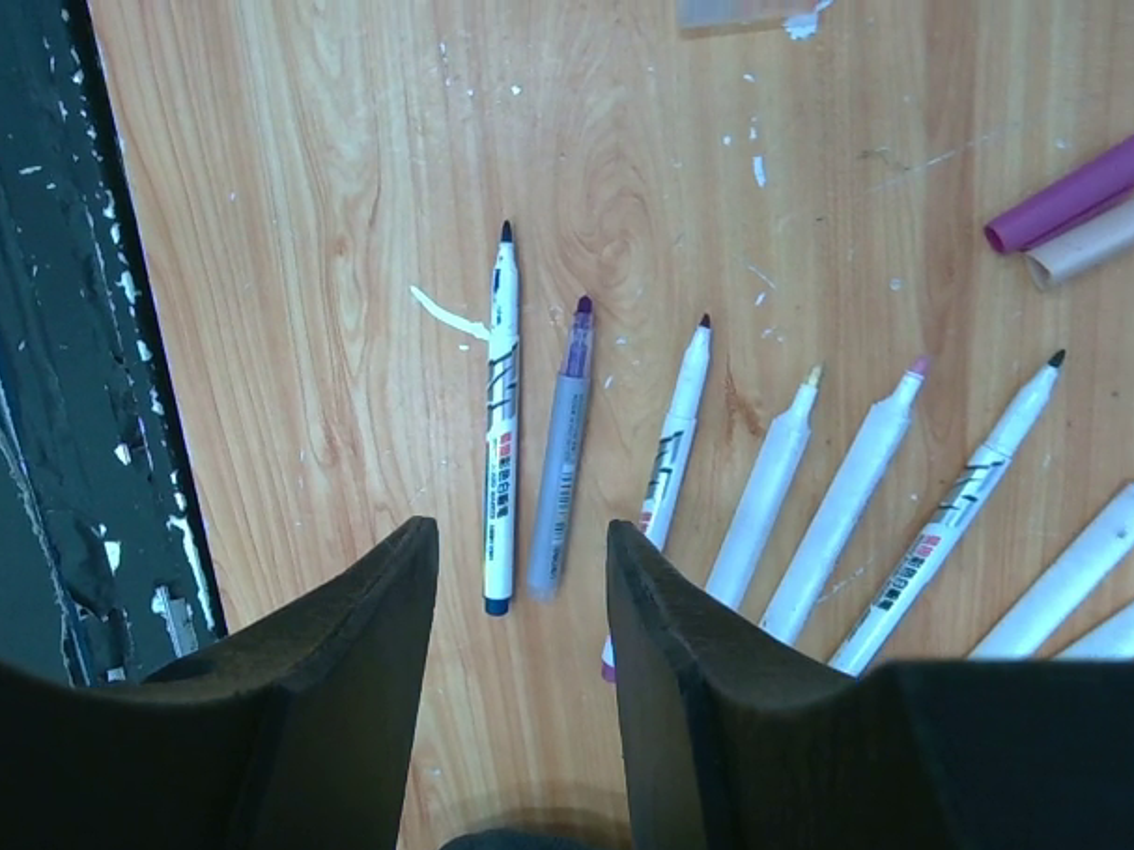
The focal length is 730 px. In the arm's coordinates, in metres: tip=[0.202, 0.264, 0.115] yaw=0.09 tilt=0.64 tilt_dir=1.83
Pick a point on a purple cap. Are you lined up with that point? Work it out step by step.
Purple cap: pixel (1099, 185)
Where the gripper would land if lowered vertically: (568, 435)
Gap right in the picture ≈ 0.147 m
Gap up in the picture ≈ 0.076 m
Picture right, in the arm's axes = (cos(yaw), sin(yaw)) = (cos(0.09), sin(0.09)) = (0.996, 0.090)
Picture up, in the arm's axes = (-sin(yaw), cos(yaw)) = (-0.090, 0.996)
Move = gap right * picture right + gap up * picture up = 0.147 * (0.996, 0.090) + 0.076 * (-0.090, 0.996) = (0.140, 0.089) m
New position = tip + move = (0.202, 0.264) + (0.140, 0.089) = (0.342, 0.353) m
Distance to move = sqrt(0.140^2 + 0.089^2) = 0.166 m
Lined up (within 0.02 m)? 0.166 >= 0.02, so no
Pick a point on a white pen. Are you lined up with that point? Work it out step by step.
White pen: pixel (991, 458)
Where the gripper would land if lowered vertically: (568, 435)
Gap right in the picture ≈ 0.131 m
Gap up in the picture ≈ -0.003 m
Picture right, in the arm's axes = (cos(yaw), sin(yaw)) = (cos(0.09), sin(0.09)) = (0.996, 0.090)
Picture up, in the arm's axes = (-sin(yaw), cos(yaw)) = (-0.090, 0.996)
Move = gap right * picture right + gap up * picture up = 0.131 * (0.996, 0.090) + (-0.003) * (-0.090, 0.996) = (0.131, 0.009) m
New position = tip + move = (0.202, 0.264) + (0.131, 0.009) = (0.333, 0.273) m
Distance to move = sqrt(0.131^2 + 0.009^2) = 0.131 m
Lined up (within 0.02 m)? 0.131 >= 0.02, so no
